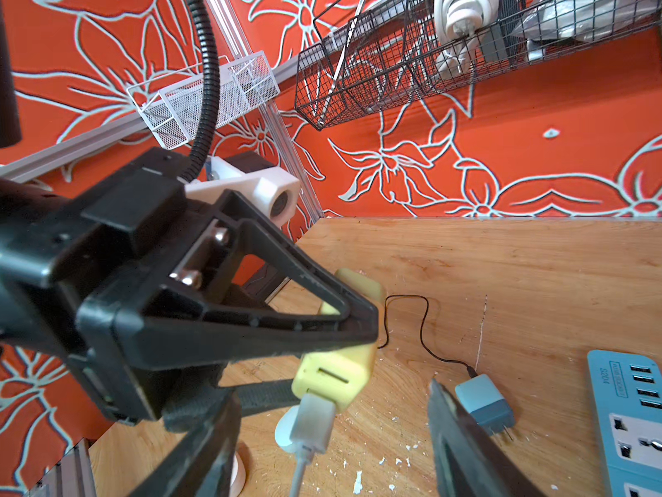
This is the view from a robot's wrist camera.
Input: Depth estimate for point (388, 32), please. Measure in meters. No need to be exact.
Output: 0.50
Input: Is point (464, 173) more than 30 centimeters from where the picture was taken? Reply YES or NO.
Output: YES
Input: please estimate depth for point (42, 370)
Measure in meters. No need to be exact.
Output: 0.51
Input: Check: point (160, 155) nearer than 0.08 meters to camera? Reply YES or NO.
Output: NO
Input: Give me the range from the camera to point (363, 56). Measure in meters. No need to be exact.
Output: 0.55
